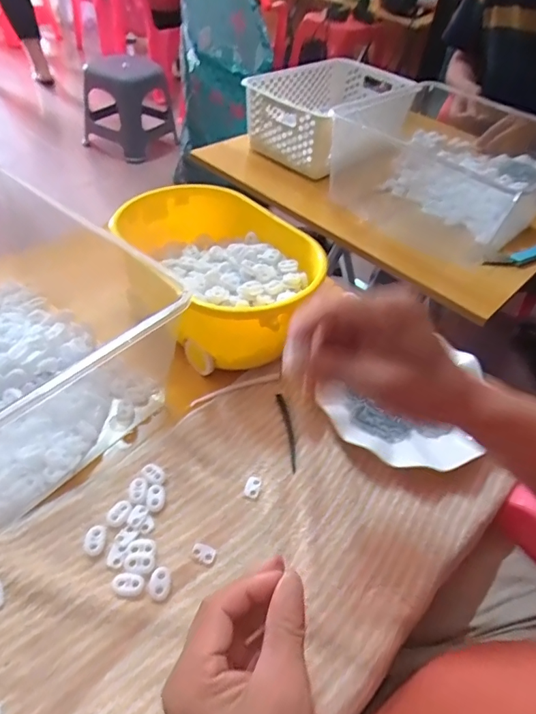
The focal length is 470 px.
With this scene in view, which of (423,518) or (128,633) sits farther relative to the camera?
(423,518)

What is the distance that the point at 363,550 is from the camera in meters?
0.374

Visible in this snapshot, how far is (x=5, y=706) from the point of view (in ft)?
0.951

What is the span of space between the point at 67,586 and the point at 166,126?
6.400ft

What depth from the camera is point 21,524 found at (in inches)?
14.41

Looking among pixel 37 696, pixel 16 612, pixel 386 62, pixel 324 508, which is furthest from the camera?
pixel 386 62

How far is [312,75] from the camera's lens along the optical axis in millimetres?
920

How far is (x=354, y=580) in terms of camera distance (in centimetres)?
35.9

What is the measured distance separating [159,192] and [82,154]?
7.592ft

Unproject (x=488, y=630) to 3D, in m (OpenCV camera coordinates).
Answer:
(0.184, 0.229, 0.392)

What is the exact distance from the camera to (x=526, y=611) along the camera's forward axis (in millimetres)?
403

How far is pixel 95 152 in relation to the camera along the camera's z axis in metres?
1.891

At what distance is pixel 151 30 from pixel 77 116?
56.7cm

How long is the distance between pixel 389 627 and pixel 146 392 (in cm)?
28.5

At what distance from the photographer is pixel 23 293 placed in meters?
0.513

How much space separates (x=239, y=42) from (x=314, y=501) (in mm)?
1356

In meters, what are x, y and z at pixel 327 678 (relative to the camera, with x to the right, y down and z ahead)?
(0.040, 0.215, 0.314)

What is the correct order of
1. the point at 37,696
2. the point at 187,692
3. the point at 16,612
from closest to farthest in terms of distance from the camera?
the point at 187,692, the point at 37,696, the point at 16,612

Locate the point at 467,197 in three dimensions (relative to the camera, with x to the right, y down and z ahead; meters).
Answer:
(0.323, -0.259, 0.760)

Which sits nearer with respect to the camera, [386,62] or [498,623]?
[498,623]

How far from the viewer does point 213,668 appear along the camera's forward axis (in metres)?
0.232

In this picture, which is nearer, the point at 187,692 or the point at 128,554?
the point at 187,692

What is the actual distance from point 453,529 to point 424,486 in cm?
4.0
